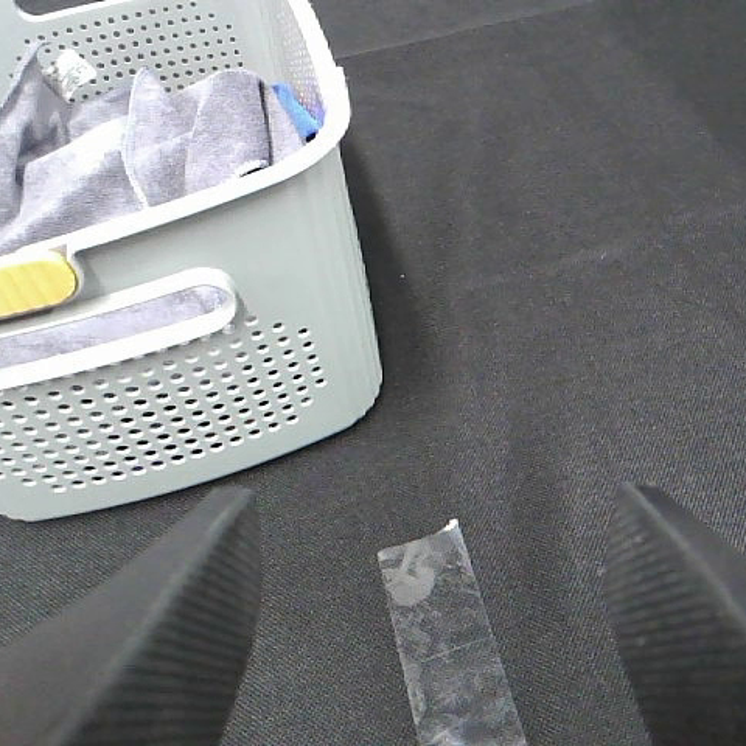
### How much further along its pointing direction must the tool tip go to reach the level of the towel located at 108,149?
39.2 centimeters.

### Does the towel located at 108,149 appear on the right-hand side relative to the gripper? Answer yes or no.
No.

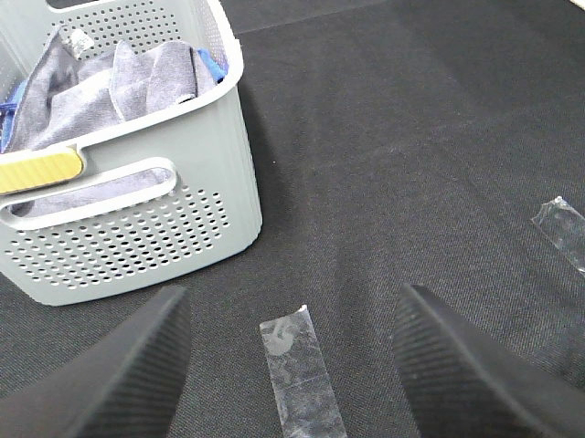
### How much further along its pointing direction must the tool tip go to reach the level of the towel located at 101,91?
38.7 centimeters.

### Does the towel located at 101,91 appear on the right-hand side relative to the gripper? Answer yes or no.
No.

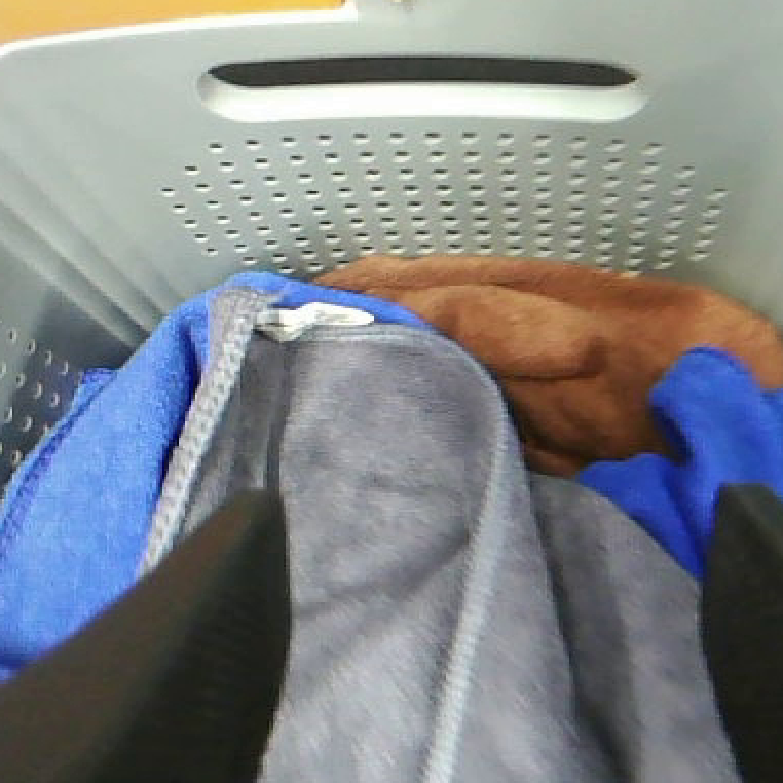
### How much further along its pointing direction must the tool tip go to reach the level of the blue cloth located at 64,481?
13.0 centimeters.

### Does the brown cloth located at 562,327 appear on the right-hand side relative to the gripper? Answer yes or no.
Yes.

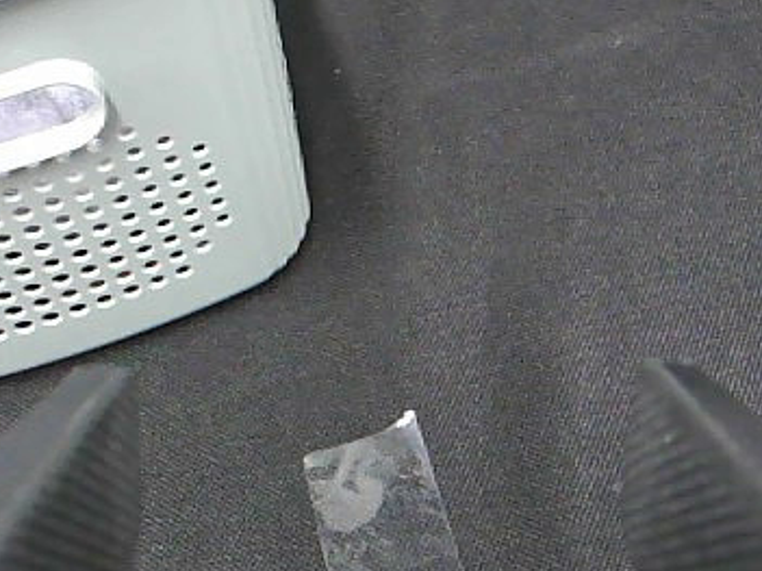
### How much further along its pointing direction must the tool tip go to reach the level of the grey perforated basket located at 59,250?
24.3 centimeters.

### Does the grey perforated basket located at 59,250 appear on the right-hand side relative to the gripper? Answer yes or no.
No.

